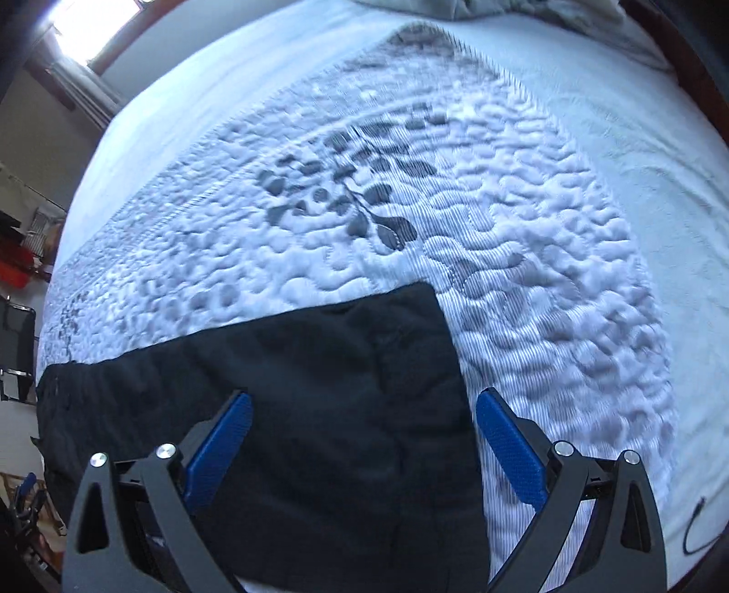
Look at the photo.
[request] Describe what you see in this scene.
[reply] A dark piece of cloth, possibly a garment, lies on a pale quilted cover with a leafy print, spread over a bed with lighter sheets. Two gripper fingers with blue pads reach in from the bottom of the view. A bright window and some household items can be seen at the left edge.
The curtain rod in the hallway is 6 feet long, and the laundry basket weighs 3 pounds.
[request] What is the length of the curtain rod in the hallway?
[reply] 6 feet
[request] How far is the spot at 294,280 from where the picture was taken? (in inches) Round it. Digits only.
[reply] 7
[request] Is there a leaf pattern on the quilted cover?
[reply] Yes, there is.
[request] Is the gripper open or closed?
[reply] The gripper is open, with a gap between its two fingers.
